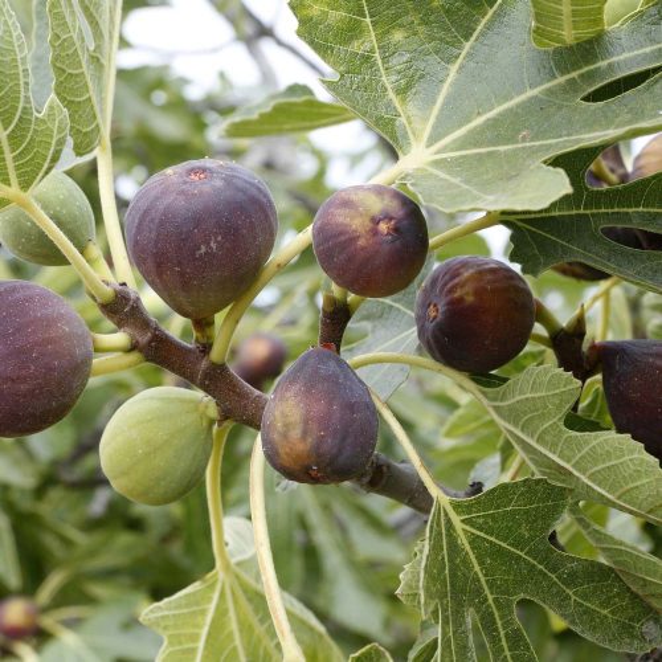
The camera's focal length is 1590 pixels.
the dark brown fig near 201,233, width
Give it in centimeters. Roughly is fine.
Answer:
Roughly 5 cm.
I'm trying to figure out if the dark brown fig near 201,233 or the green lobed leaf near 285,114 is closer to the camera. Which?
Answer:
The dark brown fig is closest.
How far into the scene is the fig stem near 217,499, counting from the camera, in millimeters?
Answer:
Around 563 mm.
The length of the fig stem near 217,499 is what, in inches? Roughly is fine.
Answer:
Probably 2 in.
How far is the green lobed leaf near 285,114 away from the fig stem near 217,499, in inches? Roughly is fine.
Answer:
I'd say 7 in.
